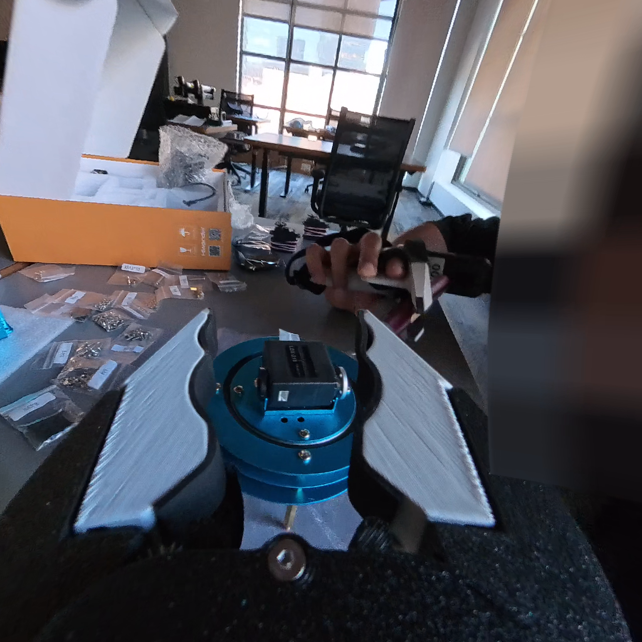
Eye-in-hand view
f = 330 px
* **depth to the brass standoff at (x=290, y=514):** 199 mm
* **depth to the grey tabletop at (x=268, y=307):** 439 mm
* **depth to the black servo at (x=299, y=376):** 185 mm
